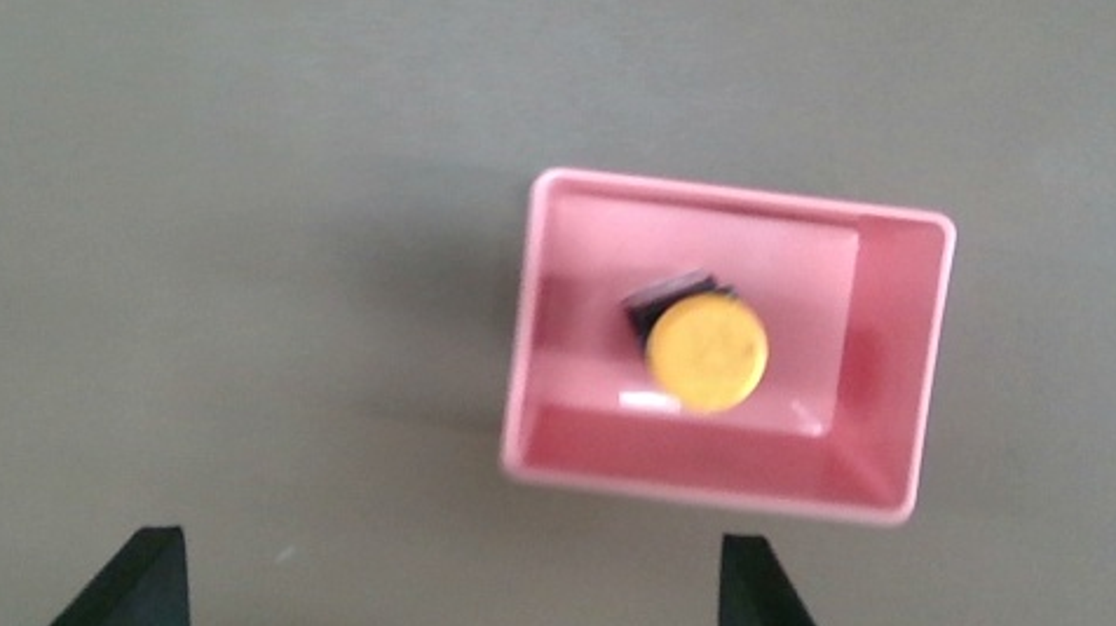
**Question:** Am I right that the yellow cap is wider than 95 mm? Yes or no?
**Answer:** No

